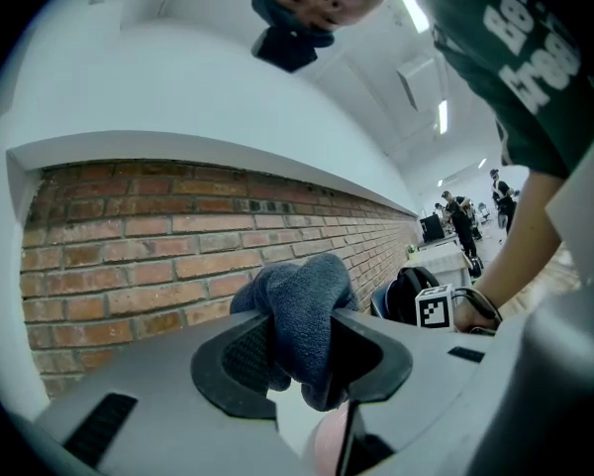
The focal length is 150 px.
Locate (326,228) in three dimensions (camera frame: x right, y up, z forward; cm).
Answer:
(13.8, 4.5, 69.6)

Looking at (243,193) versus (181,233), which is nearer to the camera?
(181,233)

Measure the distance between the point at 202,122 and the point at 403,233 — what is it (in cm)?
223.1

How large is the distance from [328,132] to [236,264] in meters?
0.870

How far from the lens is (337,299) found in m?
0.096

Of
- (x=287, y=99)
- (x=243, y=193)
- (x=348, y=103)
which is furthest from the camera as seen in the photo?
(x=348, y=103)

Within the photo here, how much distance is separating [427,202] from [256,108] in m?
4.641

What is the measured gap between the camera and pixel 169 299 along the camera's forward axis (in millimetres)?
264

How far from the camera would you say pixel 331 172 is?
604mm

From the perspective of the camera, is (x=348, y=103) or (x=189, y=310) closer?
(x=189, y=310)

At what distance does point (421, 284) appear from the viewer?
2.172 feet

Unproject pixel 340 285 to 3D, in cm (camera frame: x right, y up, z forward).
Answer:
(2.9, -3.2, 9.8)

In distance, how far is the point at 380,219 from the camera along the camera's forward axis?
1265mm

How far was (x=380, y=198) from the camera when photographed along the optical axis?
112.4cm

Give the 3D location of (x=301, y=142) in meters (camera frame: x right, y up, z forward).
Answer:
(0.018, 0.377, 0.530)

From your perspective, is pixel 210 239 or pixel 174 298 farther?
pixel 210 239

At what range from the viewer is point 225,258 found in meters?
0.380

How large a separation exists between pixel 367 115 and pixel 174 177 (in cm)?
275.6

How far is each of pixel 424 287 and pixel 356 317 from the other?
89.5 cm

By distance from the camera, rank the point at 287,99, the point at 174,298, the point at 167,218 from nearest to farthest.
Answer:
the point at 174,298 < the point at 167,218 < the point at 287,99

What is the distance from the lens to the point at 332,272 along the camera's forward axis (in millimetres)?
99

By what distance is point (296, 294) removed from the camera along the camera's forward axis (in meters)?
0.090

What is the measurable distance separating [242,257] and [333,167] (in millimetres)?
546
